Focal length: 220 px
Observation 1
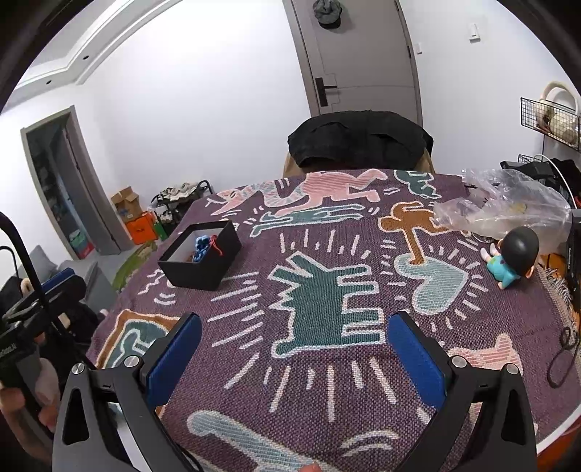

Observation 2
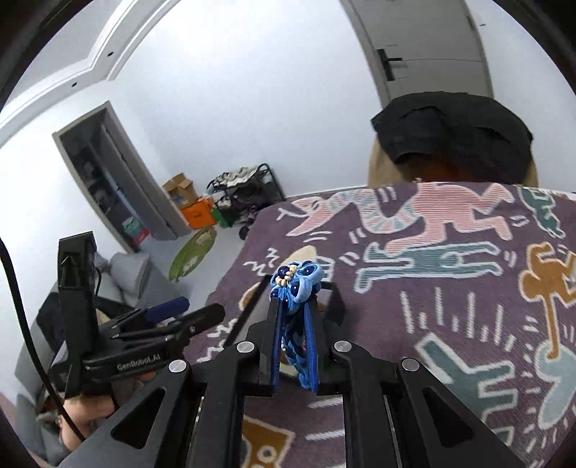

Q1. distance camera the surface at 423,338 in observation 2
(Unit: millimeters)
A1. 203

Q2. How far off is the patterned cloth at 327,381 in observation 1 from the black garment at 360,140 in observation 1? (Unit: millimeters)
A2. 695

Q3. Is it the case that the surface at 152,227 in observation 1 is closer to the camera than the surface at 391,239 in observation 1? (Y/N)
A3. N.

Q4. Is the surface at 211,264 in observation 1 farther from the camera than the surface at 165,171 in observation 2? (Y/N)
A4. N.

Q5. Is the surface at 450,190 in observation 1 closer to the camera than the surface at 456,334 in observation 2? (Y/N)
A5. N.

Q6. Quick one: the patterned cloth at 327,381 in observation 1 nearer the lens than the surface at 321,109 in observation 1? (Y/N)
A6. Y.

